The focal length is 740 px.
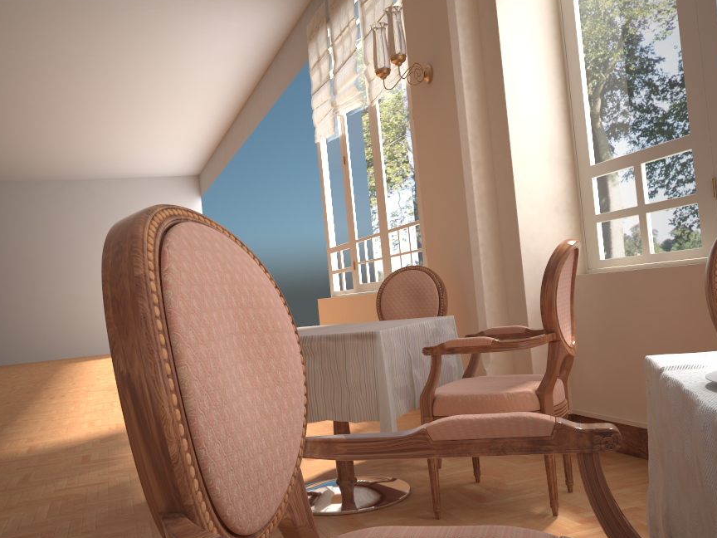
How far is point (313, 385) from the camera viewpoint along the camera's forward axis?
8.46 ft

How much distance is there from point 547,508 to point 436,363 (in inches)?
25.3

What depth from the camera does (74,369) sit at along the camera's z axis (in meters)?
12.3

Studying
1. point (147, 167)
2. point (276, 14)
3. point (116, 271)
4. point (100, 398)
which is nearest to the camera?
point (116, 271)

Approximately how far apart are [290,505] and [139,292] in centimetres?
40

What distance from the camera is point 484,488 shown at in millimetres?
2889

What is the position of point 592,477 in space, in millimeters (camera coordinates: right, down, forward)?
(305, 273, 961)

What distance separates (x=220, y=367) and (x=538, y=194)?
9.97ft

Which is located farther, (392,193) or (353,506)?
(392,193)

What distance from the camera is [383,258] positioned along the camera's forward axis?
20.4ft

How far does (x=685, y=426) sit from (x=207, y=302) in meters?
0.50

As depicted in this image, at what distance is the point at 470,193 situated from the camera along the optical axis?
3677mm

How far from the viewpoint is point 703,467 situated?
638 mm

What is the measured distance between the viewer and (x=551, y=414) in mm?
2477

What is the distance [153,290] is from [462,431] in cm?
49

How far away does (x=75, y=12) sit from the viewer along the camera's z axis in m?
7.66

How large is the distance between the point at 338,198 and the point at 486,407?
499 centimetres

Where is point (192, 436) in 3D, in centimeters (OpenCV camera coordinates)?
(-16, 16, 69)

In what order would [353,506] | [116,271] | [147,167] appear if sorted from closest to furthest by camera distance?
[116,271] → [353,506] → [147,167]

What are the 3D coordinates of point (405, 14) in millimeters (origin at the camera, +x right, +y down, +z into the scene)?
(267, -1448, 4207)

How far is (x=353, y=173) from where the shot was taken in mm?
6807

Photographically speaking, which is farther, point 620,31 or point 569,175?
point 569,175

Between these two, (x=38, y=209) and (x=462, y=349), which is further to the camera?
(x=38, y=209)
